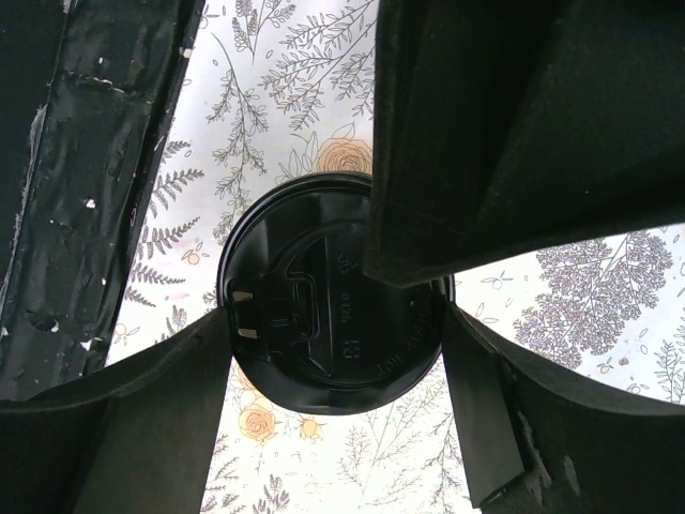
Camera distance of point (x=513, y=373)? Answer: about 8.9 centimetres
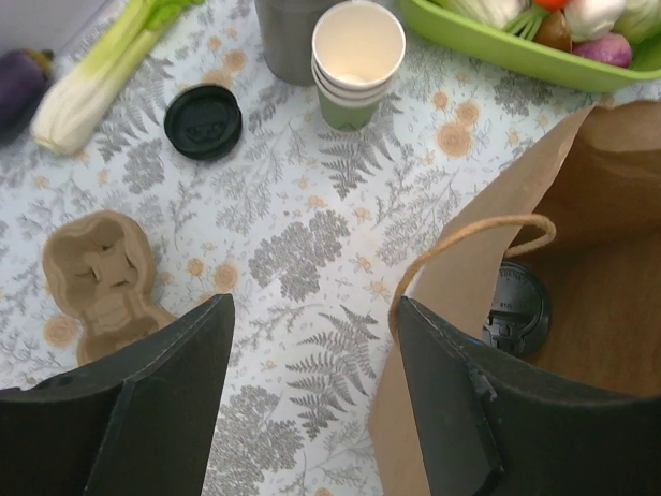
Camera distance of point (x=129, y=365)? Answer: about 8.2 centimetres
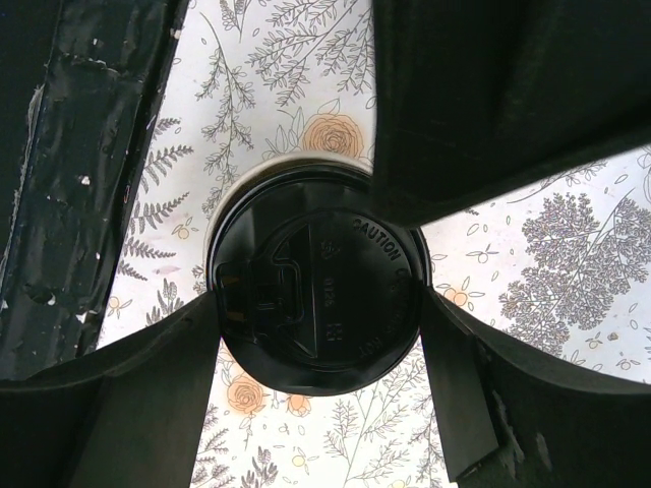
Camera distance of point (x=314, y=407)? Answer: about 29.0 centimetres
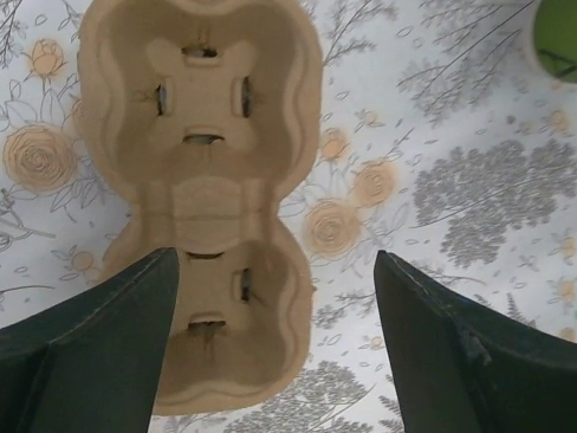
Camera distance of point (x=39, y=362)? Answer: about 6.6 centimetres
